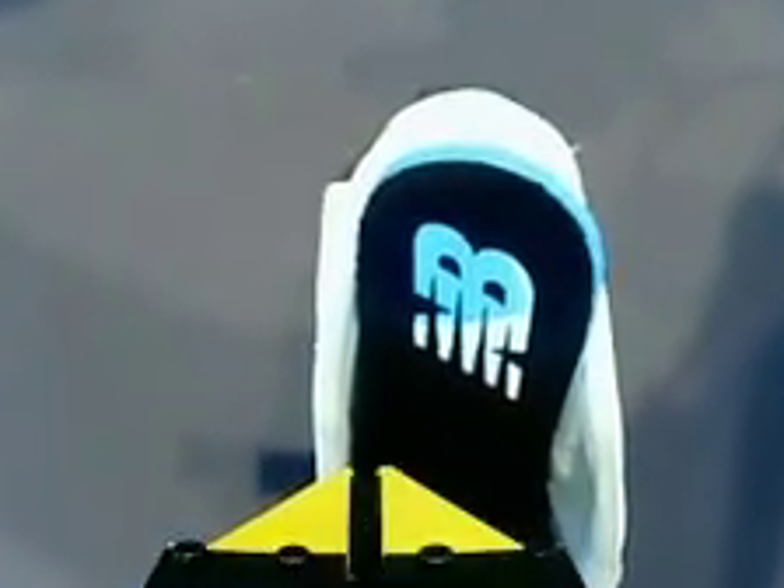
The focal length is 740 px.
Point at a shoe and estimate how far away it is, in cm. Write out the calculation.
Location: (463, 365)
Endpoints: (313, 383), (617, 383)
Apparent size = 617 - 313 = 304 px
Actual size ≈ 7.8 cm
Distance from the camera = focal length · actual size / apparent size = 740 · 7.8 / 304 = 19.0 cm
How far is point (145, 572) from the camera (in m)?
0.252
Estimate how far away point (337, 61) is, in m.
0.284
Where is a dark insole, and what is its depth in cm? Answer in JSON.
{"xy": [477, 285], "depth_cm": 16.4}
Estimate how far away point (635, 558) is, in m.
0.249
